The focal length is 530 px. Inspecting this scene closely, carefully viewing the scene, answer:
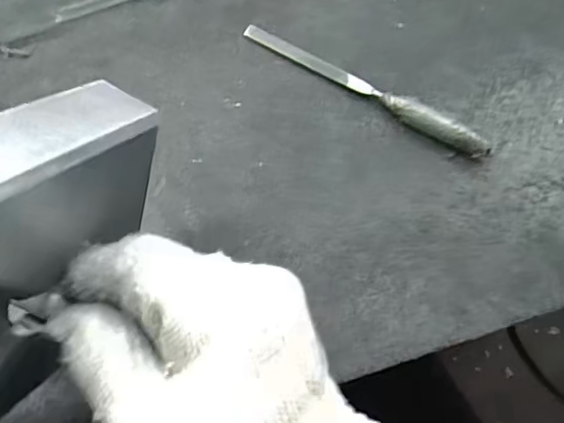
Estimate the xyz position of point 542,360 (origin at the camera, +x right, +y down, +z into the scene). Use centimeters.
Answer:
(53.9, 30.9, 110.1)

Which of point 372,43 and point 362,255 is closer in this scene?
point 362,255

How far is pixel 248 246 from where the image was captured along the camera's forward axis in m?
0.32

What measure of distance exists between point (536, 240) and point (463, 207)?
0.05 m

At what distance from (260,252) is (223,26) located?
6.34 inches

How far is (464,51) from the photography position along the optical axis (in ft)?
1.20

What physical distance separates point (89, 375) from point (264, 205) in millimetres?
169

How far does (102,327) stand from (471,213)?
0.24m

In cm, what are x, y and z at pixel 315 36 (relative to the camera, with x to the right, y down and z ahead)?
(2.3, -12.0, 36.6)

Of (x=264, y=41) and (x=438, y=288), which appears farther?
(x=264, y=41)

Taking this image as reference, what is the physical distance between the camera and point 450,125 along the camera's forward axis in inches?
13.16

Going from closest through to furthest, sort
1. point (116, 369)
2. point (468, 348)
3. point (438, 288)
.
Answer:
point (116, 369)
point (438, 288)
point (468, 348)

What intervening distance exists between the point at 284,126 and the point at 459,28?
0.14 metres

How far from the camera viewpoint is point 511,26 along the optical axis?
14.59 inches

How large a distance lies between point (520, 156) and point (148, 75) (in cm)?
25.1

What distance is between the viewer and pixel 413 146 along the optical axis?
13.64 inches

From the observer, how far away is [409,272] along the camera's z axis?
325mm

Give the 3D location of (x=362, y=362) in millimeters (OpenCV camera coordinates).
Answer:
(47, 87, 308)

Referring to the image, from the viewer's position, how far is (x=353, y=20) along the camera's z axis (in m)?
0.37

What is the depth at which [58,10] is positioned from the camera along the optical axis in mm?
365

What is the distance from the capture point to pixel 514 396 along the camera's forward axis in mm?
1060

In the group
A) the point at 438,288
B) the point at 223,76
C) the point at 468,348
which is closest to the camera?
the point at 438,288

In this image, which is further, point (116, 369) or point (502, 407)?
point (502, 407)
